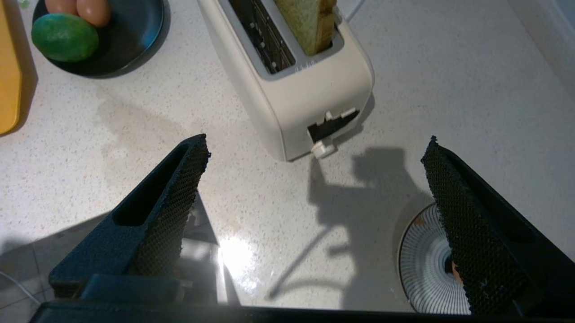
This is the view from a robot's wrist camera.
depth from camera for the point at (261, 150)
Around 0.426 m.
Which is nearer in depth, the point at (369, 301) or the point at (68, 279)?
The point at (68, 279).
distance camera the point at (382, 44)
Around 0.460 m.
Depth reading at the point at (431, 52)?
Around 0.458 m.
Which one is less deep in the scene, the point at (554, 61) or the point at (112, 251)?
The point at (112, 251).
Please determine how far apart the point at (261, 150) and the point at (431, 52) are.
Around 0.316 m.
